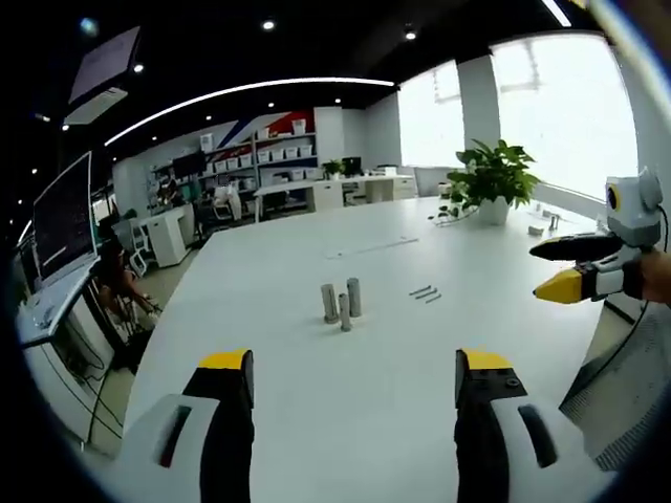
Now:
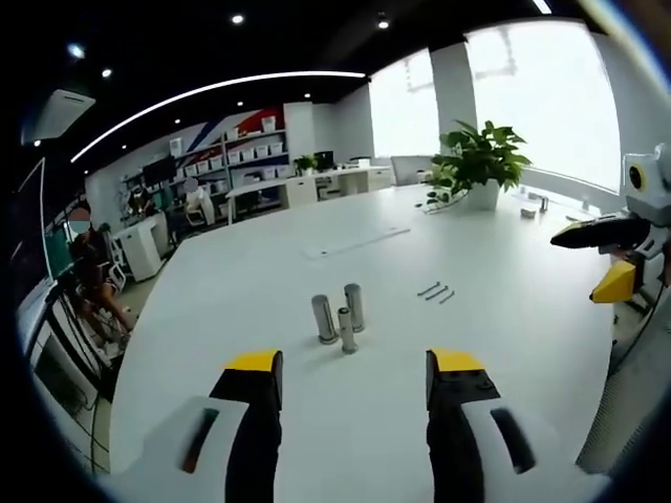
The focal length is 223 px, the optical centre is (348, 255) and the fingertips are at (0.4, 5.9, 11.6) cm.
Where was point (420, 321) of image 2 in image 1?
[408, 313]
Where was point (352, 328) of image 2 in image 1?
[349, 311]
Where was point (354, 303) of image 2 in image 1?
[354, 293]
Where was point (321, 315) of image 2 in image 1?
[327, 301]
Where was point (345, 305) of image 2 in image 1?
[345, 293]
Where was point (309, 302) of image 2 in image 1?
[319, 289]
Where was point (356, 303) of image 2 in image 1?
[356, 293]
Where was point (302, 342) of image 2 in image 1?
[310, 321]
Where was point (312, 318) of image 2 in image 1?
[321, 302]
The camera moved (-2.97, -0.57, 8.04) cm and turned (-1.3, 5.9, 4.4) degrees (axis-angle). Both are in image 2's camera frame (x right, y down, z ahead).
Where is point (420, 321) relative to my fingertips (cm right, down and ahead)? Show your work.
Match in image 1: (408, 313)
Lens distortion: too large to triangulate
Depth by eye ≈ 28.4 cm
Right of the camera ≈ 9.9 cm
Down from the camera ≈ 9.0 cm
Offset = (right, down, depth) − fingertips = (9.9, 9.0, 28.4) − (0.4, 5.9, 11.6) = (9.5, 3.1, 16.8) cm
Between the fingers? no
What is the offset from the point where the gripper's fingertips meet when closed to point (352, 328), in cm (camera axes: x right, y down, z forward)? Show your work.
Match in image 1: (349, 311)
Lens distortion: small
With the camera's turn undone = (349, 311) rotated by (1.3, -5.9, -4.4) degrees = (330, 306)
Shift in x = 330 − 352 = -22 px
Pixels from centre = 330 − 348 = -18 px
Depth = (focal length × move right − pixels from centre × move ahead) / shift = (223 × (-2.97) − (-18) × 8.04) / (-22) = (-662.31 − (-144.72)) / (-22) = -517.59 / (-22) = 23.5 cm
Right of the camera ≈ 0.4 cm
Down from the camera ≈ 8.0 cm
Offset = (right, down, depth) − fingertips = (0.4, 8.0, 23.5) − (0.4, 5.9, 11.6) = (0.0, 2.1, 11.9) cm
Between the fingers? no
